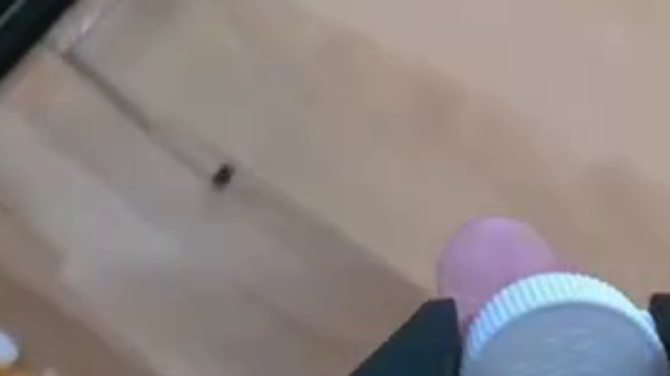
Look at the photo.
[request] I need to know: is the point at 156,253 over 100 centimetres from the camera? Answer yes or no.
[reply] no
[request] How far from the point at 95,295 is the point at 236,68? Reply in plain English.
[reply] The point at 95,295 lies at a distance from the point at 236,68 of about 23.1 centimetres.
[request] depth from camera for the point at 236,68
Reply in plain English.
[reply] Seen from the camera, the point at 236,68 lies at a depth of 38.4 centimetres.
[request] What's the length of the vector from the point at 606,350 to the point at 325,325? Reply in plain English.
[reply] The distance separating the point at 606,350 and the point at 325,325 is roughly 39.4 centimetres.
